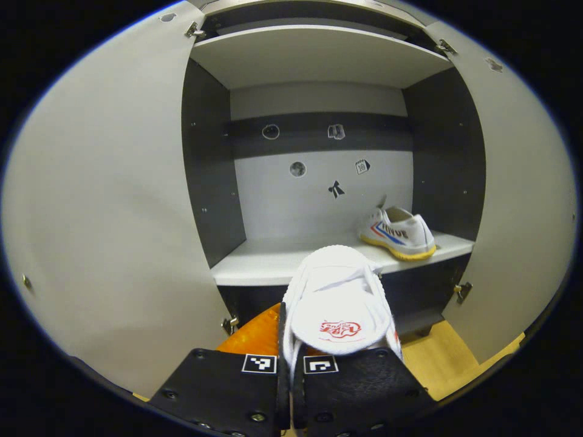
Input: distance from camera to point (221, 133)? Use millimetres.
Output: 330 mm
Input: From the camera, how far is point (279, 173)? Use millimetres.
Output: 433 mm
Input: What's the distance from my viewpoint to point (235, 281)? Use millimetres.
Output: 251 mm
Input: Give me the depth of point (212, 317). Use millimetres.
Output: 230 mm
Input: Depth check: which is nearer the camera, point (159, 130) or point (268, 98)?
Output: point (159, 130)
